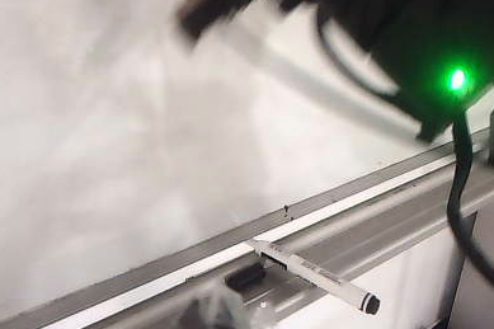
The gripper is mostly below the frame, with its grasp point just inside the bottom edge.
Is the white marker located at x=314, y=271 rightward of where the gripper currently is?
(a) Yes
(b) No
(a)
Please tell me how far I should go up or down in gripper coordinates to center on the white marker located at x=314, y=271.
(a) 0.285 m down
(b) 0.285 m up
(a)
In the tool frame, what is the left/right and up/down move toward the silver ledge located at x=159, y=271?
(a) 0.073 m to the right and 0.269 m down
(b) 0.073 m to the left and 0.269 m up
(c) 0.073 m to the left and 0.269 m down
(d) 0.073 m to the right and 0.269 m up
(c)
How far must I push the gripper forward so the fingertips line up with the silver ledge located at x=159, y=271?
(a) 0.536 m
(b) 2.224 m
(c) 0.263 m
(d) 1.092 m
(c)
